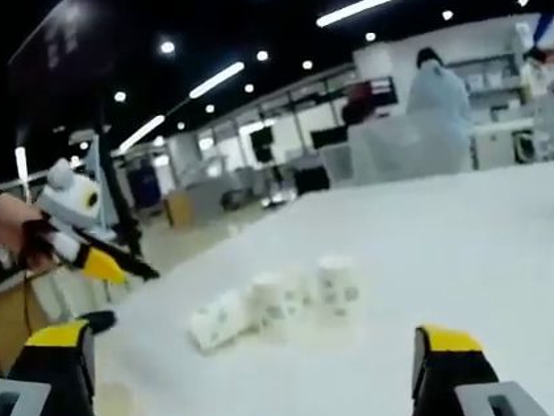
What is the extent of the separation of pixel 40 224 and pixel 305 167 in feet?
14.707

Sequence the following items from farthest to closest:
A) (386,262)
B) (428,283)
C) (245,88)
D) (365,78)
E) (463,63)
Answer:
(245,88), (365,78), (463,63), (386,262), (428,283)

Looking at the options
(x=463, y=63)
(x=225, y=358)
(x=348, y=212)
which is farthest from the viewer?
(x=463, y=63)

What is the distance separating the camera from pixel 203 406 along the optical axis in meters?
0.229

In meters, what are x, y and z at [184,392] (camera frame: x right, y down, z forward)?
(-0.099, 0.210, 0.253)

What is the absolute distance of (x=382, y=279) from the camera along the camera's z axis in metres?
0.398

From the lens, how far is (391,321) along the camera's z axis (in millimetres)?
297

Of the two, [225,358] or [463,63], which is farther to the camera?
[463,63]

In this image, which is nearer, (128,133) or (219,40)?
(219,40)

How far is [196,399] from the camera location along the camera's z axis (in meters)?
0.240

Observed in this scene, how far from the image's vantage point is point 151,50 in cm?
308.7

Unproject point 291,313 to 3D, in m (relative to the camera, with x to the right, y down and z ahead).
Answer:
(0.019, 0.126, 0.317)

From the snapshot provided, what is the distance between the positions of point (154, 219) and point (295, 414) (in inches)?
211.93

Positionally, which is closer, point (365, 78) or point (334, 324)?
point (334, 324)

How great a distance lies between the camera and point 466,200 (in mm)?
597

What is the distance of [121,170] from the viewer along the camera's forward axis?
478.8 centimetres

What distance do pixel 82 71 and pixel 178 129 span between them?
15.974 ft

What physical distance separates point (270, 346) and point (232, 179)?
4.971 metres

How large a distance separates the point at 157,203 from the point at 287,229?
189.59 inches

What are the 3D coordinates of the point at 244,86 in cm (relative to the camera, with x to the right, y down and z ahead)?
(-62.0, -243.1, 518.0)

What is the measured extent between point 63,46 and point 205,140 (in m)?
4.832

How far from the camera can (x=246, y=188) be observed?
16.802 ft

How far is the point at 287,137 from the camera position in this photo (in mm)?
5425
